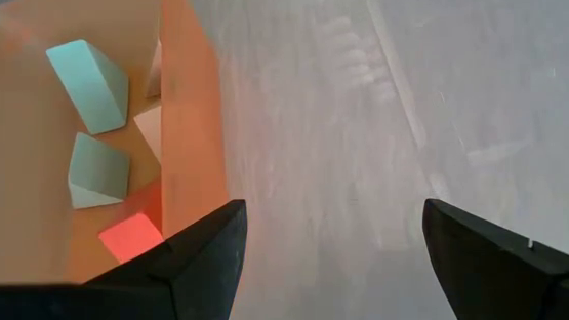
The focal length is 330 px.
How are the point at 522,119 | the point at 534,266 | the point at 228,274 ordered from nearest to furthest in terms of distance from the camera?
the point at 534,266, the point at 228,274, the point at 522,119

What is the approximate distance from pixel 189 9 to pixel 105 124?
10.0cm

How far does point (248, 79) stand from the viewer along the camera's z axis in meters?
0.219

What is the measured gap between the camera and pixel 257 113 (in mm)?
208

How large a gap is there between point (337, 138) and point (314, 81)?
0.136ft

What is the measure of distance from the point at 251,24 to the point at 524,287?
221mm

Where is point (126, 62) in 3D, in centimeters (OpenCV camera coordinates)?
(-10.8, -6.7, 23.3)

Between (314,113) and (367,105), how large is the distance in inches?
1.22

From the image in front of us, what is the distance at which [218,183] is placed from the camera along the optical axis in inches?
7.27

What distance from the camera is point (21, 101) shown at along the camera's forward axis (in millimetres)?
210

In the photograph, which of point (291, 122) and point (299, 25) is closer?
point (291, 122)

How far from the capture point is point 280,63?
21.6cm

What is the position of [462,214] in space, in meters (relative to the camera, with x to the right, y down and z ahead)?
(0.049, 0.015, 0.089)

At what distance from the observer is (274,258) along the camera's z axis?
0.571 ft

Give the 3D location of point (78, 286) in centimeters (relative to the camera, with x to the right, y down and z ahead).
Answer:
(-2.4, 1.5, 4.0)

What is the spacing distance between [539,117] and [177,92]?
0.175m

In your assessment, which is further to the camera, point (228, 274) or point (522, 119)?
point (522, 119)

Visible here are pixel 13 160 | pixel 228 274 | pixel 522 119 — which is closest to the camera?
pixel 228 274

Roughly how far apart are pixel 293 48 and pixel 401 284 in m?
0.153

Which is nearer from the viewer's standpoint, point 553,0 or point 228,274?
point 228,274

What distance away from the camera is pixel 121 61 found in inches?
9.13

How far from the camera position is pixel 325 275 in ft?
0.538

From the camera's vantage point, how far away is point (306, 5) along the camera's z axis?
22.6cm
